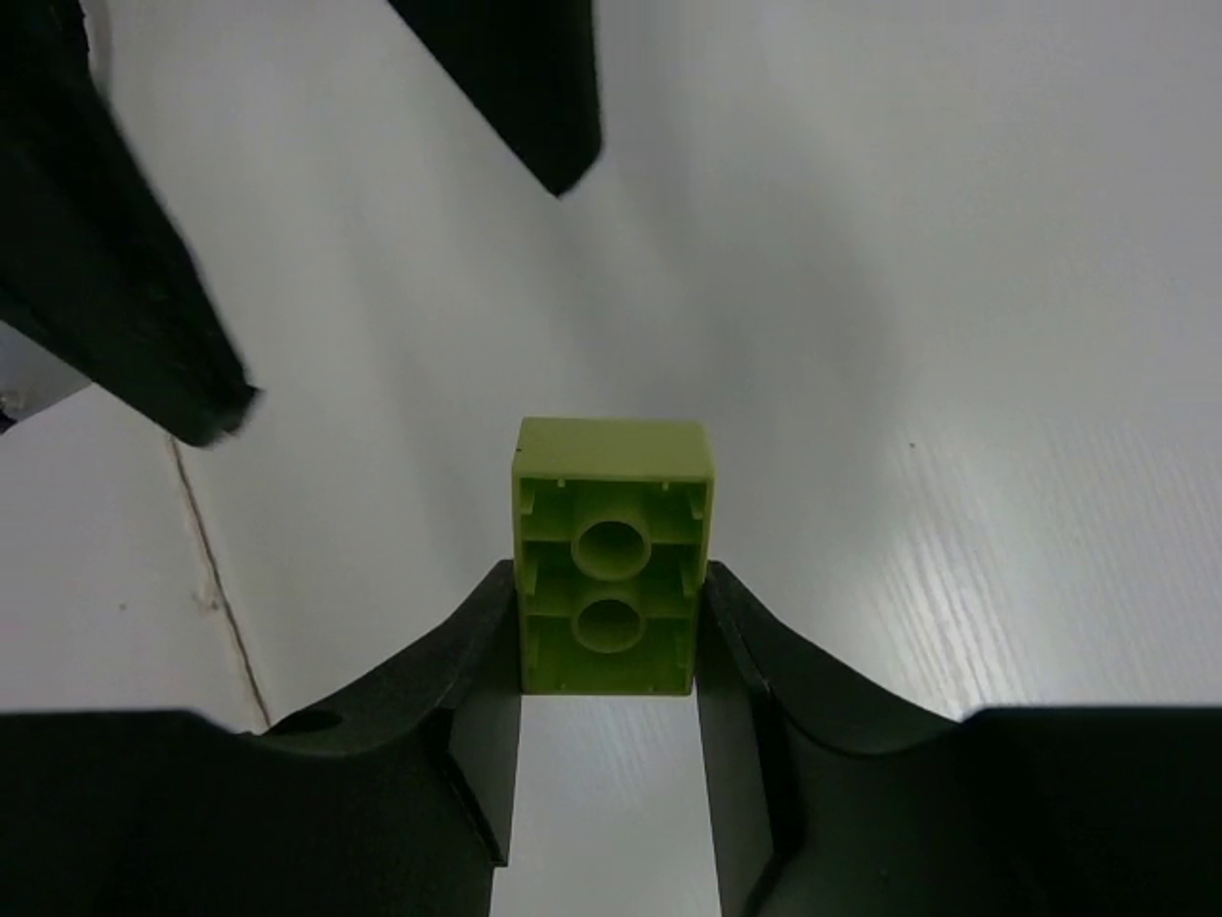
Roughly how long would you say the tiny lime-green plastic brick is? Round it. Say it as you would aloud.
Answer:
five centimetres
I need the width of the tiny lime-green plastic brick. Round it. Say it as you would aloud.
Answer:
three centimetres
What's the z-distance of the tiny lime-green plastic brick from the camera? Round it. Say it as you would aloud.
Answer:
twelve centimetres
